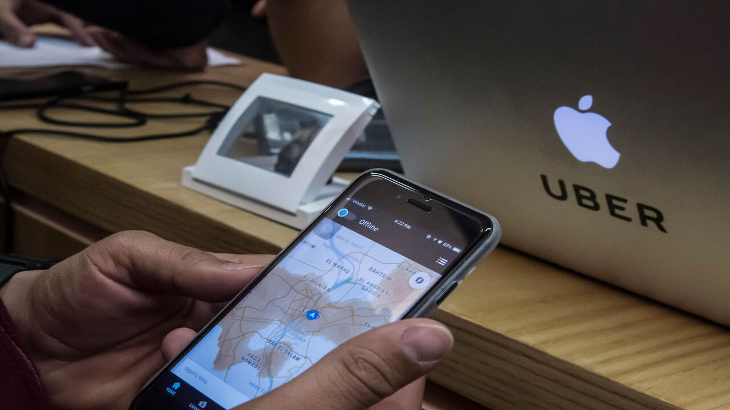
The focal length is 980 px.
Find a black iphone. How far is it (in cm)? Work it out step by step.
Position in the image: (328, 292)
Edges: (133, 409), (463, 204)
Apparent span = sqrt((463 - 133)^2 + (409 - 204)^2) = 388 px
Physical span ≈ 12.1 cm
Depth = focal length * physical span / apparent span = 980 * 12.1 / 388 = 30.6 cm
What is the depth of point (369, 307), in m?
0.299
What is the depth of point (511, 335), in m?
0.297
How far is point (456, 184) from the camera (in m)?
0.352
